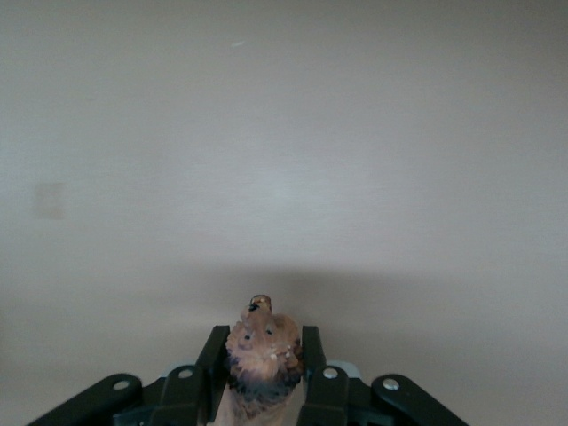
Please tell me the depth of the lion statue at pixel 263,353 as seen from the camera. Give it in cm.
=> 12.5
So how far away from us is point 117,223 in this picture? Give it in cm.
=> 26.7
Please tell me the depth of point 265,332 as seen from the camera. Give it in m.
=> 0.130
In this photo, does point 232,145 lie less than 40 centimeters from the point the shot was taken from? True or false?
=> true
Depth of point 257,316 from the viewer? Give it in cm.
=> 13.5
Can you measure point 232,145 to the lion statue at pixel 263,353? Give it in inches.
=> 7.0
